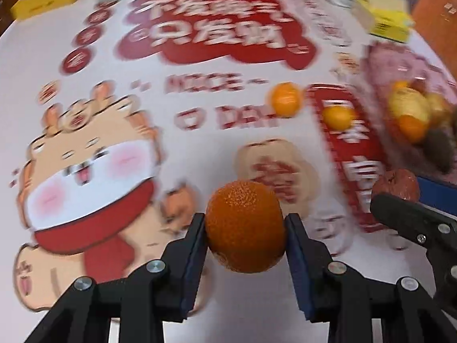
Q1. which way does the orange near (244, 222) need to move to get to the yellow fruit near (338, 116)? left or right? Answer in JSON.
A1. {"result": "right"}

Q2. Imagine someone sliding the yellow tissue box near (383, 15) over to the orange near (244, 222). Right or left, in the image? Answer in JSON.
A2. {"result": "left"}

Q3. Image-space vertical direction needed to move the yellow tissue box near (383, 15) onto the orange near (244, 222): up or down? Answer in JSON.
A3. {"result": "down"}

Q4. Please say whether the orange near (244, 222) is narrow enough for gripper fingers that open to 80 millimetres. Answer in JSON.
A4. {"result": true}

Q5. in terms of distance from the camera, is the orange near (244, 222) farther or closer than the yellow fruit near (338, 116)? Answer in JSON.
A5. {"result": "closer"}

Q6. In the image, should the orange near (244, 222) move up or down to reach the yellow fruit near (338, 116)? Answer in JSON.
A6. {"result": "up"}

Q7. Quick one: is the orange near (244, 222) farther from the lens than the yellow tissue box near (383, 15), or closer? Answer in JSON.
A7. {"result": "closer"}

